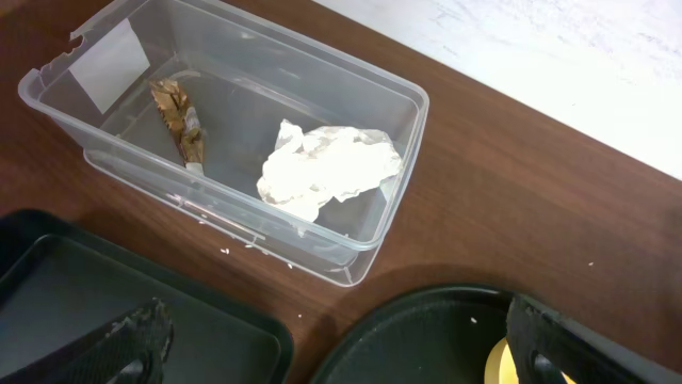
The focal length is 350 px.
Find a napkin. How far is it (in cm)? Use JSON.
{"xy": [324, 165], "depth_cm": 35.2}
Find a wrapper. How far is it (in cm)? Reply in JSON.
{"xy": [179, 122], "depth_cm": 38.0}
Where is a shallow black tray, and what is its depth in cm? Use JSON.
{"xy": [74, 283], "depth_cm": 30.8}
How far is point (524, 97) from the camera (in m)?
0.517
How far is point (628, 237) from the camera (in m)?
0.445
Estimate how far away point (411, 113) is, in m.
0.360
